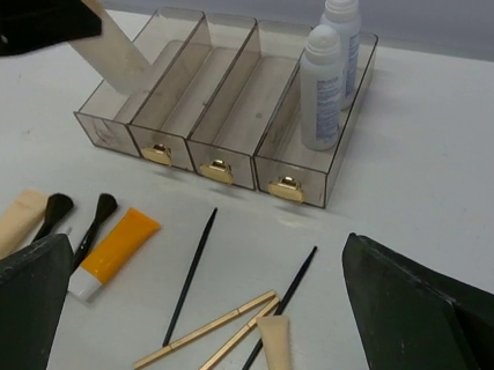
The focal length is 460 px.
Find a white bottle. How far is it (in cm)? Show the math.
Position in the image: (322, 64)
Edges: (301, 87), (344, 87)
Span in pixels = 344 - 301 = 43 px
True span ≈ 4.3 cm
Depth = focal length * true span / span in pixels = 460 * 4.3 / 43 = 46.0 cm
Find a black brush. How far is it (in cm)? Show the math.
Position in the image: (107, 208)
Edges: (83, 259), (111, 195)
Span in pixels = sqrt((111 - 83)^2 + (259 - 195)^2) = 70 px
True span ≈ 7.9 cm
Depth = focal length * true span / span in pixels = 460 * 7.9 / 70 = 51.9 cm
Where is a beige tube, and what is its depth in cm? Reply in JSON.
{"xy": [273, 327], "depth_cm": 42.2}
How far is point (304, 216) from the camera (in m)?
0.491
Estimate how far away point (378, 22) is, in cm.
64.7
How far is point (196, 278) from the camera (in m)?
0.474
